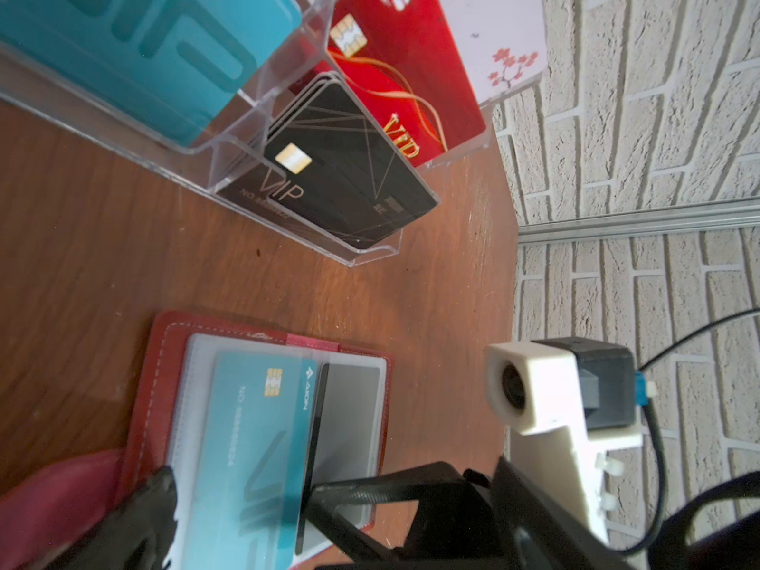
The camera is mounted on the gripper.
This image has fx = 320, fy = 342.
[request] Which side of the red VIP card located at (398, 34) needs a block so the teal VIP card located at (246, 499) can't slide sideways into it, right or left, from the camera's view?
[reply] Left
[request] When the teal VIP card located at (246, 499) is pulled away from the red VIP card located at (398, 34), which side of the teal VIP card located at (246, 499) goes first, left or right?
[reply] Left
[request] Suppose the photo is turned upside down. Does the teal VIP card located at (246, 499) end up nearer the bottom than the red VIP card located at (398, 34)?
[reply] No
